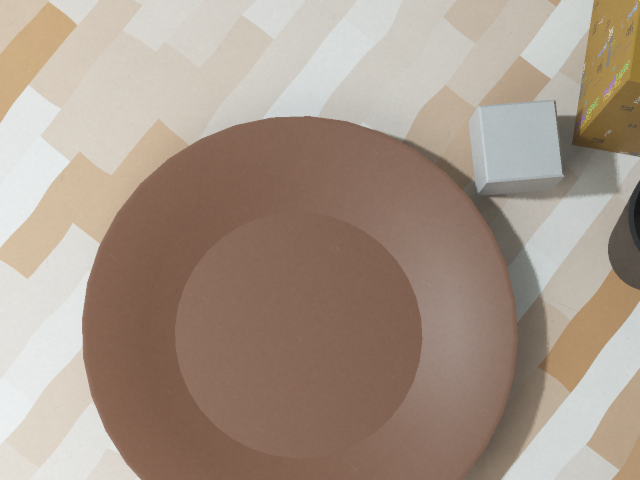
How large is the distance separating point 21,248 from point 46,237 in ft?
0.051

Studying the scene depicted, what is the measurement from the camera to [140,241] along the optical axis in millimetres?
1333

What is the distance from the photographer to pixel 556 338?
135.7cm

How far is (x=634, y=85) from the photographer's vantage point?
1.218 meters

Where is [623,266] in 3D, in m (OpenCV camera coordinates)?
(0.172, 0.015, 1.327)

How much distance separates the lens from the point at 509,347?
4.366 ft

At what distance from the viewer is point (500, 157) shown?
52.22 inches

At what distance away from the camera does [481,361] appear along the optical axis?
1.335 meters

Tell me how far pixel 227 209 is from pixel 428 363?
0.146 m

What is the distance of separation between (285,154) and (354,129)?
0.139 ft

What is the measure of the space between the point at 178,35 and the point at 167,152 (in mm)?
70

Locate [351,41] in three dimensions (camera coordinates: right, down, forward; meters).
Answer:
(0.019, -0.117, 1.377)

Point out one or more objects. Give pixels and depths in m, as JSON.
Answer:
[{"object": "cube", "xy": [516, 147], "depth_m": 1.328}]

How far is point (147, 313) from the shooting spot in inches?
52.54

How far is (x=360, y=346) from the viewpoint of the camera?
4.413 ft
